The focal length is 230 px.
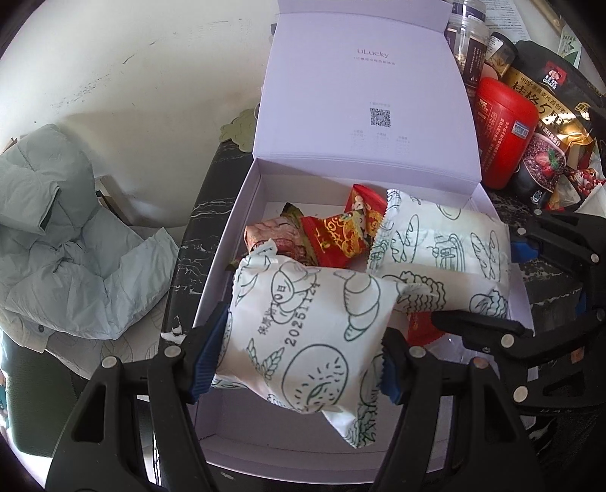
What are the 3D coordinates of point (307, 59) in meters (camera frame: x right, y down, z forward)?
(0.012, -0.190, 0.187)

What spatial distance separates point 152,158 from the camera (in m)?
0.48

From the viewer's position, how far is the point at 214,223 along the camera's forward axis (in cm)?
23.1

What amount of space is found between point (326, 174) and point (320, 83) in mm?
95

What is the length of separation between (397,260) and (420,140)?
0.458 ft

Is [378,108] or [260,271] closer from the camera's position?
[260,271]

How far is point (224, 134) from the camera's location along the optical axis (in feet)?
1.12

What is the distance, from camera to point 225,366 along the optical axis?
0.265 ft

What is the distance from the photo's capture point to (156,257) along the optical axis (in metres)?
0.48

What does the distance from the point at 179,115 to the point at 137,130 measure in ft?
0.40

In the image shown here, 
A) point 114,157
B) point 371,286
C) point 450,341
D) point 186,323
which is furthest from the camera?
point 114,157

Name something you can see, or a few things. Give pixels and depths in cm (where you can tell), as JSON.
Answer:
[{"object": "brown snack packet", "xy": [274, 235]}, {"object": "open lilac box", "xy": [227, 234], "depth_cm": 14.9}, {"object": "red canister", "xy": [505, 132]}, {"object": "box lid", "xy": [363, 98], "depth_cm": 18.2}, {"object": "white bread packet", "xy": [303, 325], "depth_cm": 7.7}, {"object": "dark marbled desk", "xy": [197, 227], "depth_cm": 23.0}]

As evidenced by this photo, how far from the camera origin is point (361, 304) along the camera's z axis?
78 mm

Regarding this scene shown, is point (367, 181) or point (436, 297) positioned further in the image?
point (367, 181)

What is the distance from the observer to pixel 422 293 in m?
0.09

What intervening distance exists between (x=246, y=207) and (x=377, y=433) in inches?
7.83

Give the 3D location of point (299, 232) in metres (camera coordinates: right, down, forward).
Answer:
(0.002, -0.007, 0.167)

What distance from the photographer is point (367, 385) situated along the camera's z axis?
0.227 feet
